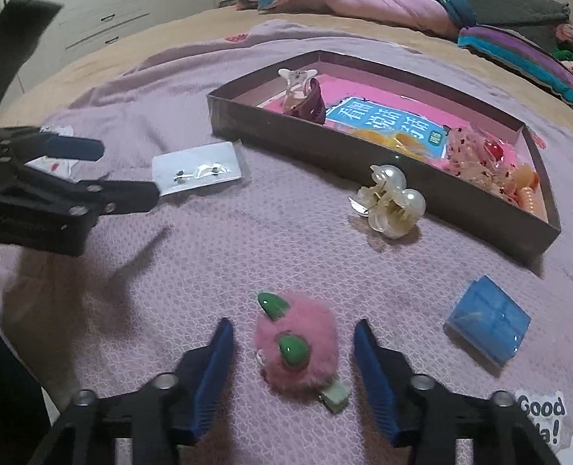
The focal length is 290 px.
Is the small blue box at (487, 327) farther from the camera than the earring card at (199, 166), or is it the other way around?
Of the pair the small blue box at (487, 327) and the earring card at (199, 166), the one farther out is the earring card.
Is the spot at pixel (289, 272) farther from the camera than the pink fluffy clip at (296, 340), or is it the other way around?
Of the pair the spot at pixel (289, 272) and the pink fluffy clip at (296, 340), the one farther out is the spot at pixel (289, 272).
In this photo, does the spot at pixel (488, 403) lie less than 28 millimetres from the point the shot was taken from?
no
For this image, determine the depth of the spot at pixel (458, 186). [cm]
In this image, the depth of the spot at pixel (458, 186) is roughly 16.0 centimetres.
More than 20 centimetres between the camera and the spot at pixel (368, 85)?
yes
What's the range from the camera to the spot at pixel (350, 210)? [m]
The camera sees the spot at pixel (350, 210) at a depth of 0.186 metres.
